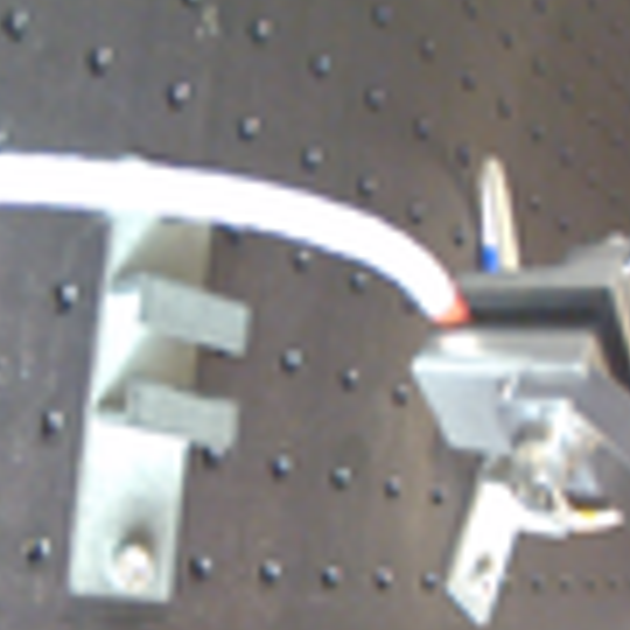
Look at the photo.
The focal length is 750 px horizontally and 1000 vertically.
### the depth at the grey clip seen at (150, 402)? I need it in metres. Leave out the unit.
0.173

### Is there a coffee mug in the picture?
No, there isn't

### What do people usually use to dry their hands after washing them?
A towel

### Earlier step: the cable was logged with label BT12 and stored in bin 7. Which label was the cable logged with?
BT12

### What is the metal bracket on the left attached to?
The dark board with rows of holes

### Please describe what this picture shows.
A blurry view of a white cable running over a pale metal bracket towards a grey clamp-like fixture, all against a dark board with rows of holes.

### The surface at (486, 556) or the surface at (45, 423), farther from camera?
surface at (486, 556)

